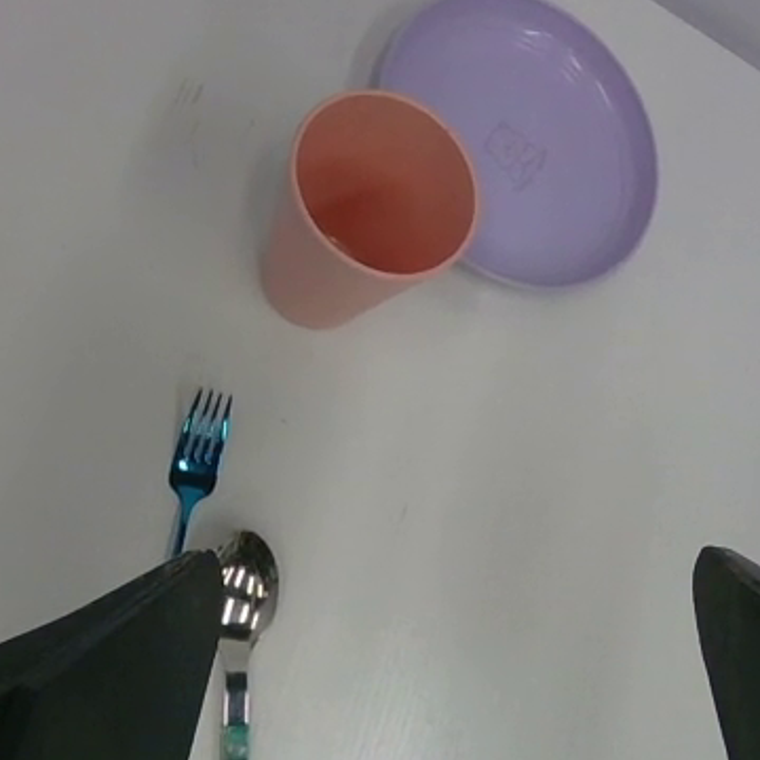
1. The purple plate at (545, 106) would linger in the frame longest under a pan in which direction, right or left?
right
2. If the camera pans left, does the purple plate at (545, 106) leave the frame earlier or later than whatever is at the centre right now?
earlier
